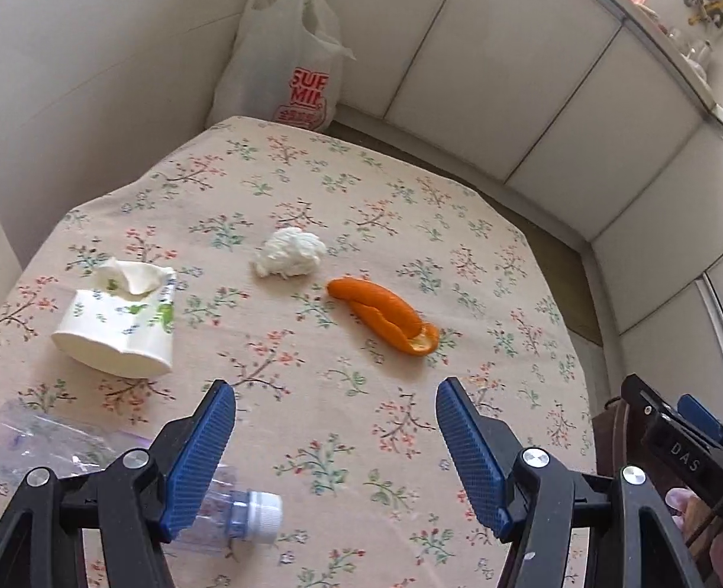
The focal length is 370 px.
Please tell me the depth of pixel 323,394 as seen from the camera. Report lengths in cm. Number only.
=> 26.6
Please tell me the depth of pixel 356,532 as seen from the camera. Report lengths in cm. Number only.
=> 21.6
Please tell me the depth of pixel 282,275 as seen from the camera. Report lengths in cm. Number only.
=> 30.6
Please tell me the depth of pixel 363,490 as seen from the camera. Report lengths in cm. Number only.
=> 23.5
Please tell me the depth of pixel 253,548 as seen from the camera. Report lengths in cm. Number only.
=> 18.5
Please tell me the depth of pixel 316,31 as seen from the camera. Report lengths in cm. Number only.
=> 63.6
